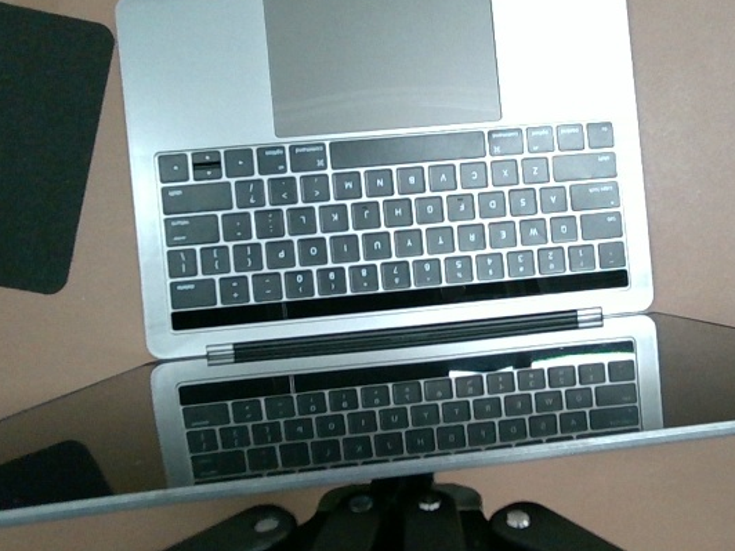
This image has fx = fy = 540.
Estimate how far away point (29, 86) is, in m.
0.309
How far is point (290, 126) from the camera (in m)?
0.313
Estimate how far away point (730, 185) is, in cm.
33.6
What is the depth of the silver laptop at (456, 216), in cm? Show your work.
True span ≈ 30.1 cm
Edge pixels: (138, 247), (644, 199)
Span in pixels = √((644 - 138)² + (247 - 199)²) = 508 px
Depth = focal length · true span / span in pixels = 540 · 30.1 / 508 = 32.0 cm
